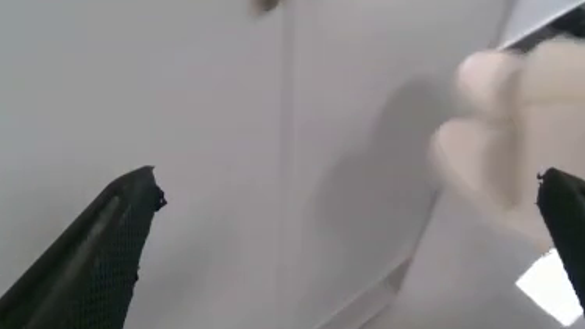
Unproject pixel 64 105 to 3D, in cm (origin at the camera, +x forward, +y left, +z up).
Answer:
(23.6, 10.3, 2.6)

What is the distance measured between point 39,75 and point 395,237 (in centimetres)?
54.1

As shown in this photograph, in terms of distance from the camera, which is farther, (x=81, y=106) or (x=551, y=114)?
(x=551, y=114)

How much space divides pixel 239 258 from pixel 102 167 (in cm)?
16.8

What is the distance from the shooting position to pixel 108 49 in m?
0.237

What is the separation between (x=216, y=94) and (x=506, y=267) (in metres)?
0.623

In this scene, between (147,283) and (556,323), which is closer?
(147,283)

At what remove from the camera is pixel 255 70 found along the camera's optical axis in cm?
31.1

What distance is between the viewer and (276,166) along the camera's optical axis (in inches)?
14.81

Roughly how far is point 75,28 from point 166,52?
0.153ft

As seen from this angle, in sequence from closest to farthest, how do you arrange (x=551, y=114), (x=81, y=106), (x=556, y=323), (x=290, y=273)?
(x=81, y=106), (x=551, y=114), (x=290, y=273), (x=556, y=323)

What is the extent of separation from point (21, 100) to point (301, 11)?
16.6cm

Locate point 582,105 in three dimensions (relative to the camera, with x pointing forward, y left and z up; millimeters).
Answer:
(329, -190, 39)

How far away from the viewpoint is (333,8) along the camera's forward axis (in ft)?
1.101

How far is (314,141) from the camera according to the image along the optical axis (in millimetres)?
397

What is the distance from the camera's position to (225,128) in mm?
317

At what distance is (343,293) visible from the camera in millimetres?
646

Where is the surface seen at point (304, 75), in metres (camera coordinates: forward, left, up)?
(0.349, -0.009, 0.059)

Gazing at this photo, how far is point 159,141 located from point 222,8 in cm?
7.8

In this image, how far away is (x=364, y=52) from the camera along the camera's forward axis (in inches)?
15.40

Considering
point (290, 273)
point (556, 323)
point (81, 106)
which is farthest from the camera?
point (556, 323)

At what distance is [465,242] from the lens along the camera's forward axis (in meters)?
0.788

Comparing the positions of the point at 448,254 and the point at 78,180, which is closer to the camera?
the point at 78,180
